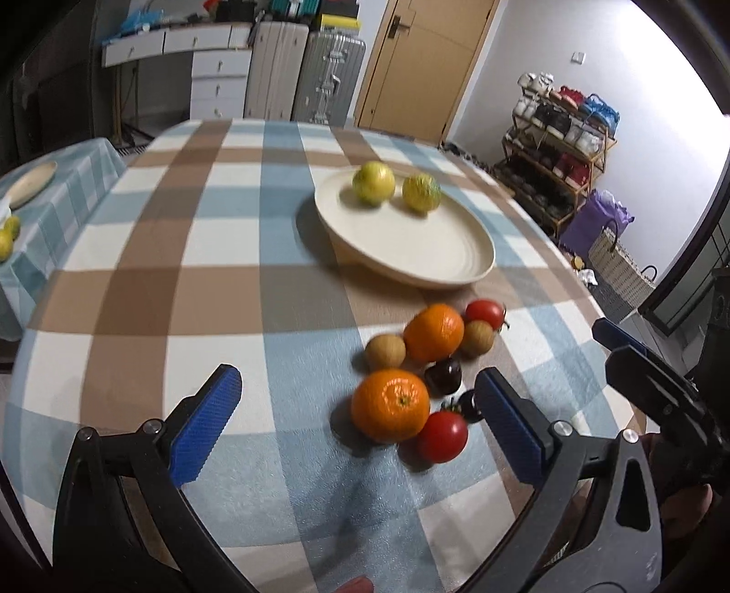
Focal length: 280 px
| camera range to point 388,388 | 5.3in |
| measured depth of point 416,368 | 7.3in |
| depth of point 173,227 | 8.6in |
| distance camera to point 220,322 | 6.8in |
